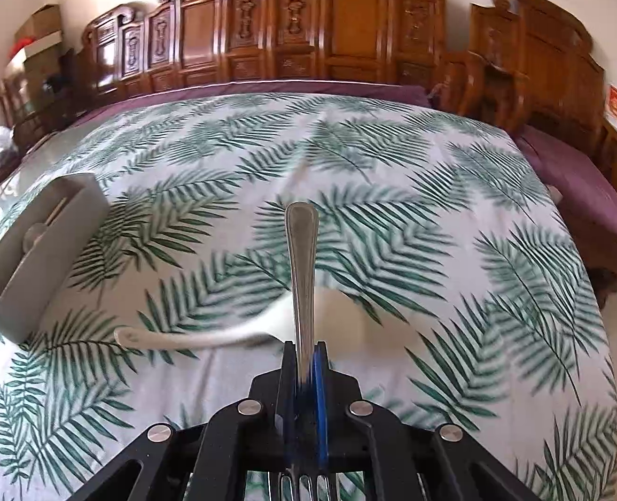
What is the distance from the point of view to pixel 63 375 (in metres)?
0.153

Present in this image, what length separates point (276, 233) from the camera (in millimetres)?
249

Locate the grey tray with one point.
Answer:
(48, 250)

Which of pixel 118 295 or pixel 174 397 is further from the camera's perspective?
pixel 118 295

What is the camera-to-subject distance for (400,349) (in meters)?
0.174

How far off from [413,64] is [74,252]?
3.909 feet

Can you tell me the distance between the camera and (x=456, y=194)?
29.0 cm

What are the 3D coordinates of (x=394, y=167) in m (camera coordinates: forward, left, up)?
(0.324, -0.101, 0.100)

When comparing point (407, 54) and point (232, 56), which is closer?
point (407, 54)

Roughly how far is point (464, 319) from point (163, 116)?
640 mm

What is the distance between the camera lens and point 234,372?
16.6 centimetres

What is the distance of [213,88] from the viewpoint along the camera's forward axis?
1.038 metres

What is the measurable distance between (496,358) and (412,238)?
4.85 inches

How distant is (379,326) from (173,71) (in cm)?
152.8

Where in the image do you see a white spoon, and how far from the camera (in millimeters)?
(231, 335), 184 millimeters

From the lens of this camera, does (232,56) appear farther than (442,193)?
Yes

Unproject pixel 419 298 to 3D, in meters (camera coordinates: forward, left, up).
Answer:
(0.200, -0.082, -0.034)

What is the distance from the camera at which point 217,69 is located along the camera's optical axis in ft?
3.600

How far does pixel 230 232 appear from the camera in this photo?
9.91 inches
